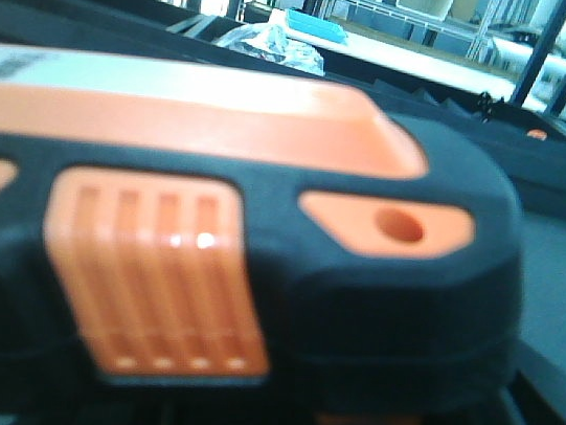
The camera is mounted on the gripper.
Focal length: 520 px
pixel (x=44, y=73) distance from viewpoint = 8.0 cm.
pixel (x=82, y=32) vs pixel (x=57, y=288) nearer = Pixel (x=57, y=288).
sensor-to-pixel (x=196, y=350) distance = 6.2 cm.
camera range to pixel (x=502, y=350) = 6.3 cm.
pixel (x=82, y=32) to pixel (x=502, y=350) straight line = 66.0 cm.
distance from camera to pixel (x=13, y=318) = 5.7 cm.
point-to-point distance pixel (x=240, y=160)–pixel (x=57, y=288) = 2.5 cm.
